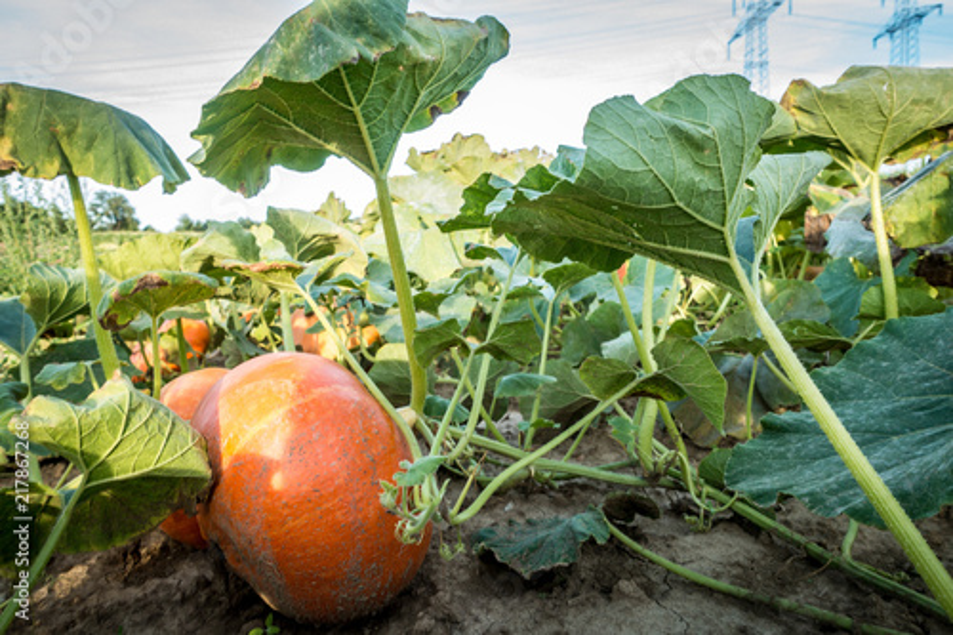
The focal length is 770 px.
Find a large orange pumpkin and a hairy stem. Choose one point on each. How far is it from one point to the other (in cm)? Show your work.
Large orange pumpkin: pixel (305, 487), depth ≈ 79.6 cm
Hairy stem: pixel (401, 290), depth ≈ 85.7 cm
Gap in the image plane ≈ 22.6 cm
Depth gap = 85.7 − 79.6 = 6.1 cm
Total distance = √(gap in the image plane² + depth gap²) = √(22.6² + 6.1²) = 23.4 cm
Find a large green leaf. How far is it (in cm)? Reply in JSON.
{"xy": [654, 184], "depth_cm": 68.0}
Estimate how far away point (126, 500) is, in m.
0.81
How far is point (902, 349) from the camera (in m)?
0.77
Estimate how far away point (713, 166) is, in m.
0.68
